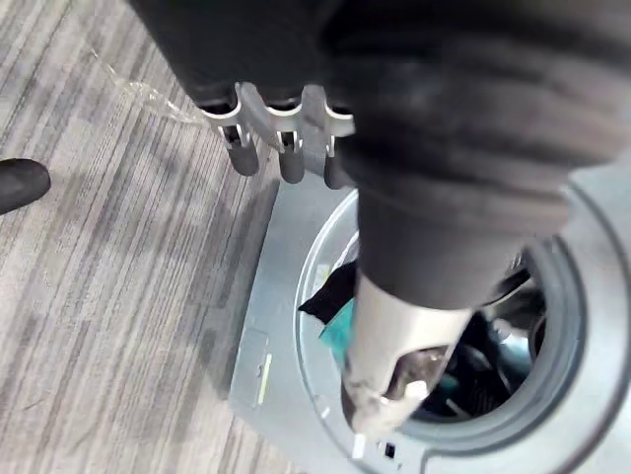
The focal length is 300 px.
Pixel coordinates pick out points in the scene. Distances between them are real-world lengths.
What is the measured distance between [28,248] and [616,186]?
0.73m

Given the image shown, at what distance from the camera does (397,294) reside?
0.09 m

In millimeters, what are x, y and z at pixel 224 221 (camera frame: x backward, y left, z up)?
(-641, 213, 50)

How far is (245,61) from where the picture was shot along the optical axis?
0.07m

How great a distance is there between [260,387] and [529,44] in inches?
23.25

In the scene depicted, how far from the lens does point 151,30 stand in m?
0.06

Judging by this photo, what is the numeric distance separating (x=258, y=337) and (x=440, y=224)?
57.8 cm

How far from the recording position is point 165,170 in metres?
0.57

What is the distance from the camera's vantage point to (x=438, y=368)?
0.12 metres

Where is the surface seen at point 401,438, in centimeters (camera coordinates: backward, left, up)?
(-35.5, -9.4, -23.2)

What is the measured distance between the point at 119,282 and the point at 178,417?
11.01 inches

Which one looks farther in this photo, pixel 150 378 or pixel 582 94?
pixel 150 378

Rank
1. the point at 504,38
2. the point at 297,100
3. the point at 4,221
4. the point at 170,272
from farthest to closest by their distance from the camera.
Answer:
the point at 170,272
the point at 4,221
the point at 297,100
the point at 504,38

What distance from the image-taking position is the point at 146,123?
0.55 meters

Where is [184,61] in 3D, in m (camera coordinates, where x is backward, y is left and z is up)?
(-0.071, 0.033, 0.044)

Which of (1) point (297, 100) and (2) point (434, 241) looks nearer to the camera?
(2) point (434, 241)

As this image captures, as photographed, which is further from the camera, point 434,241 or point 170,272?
point 170,272

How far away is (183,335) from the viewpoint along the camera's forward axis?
22.78 inches

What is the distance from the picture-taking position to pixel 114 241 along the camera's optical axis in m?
0.51

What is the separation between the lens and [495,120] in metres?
0.06

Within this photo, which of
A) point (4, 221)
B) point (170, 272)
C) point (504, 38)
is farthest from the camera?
point (170, 272)

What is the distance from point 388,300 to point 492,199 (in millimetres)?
54

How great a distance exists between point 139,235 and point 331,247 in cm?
34.8
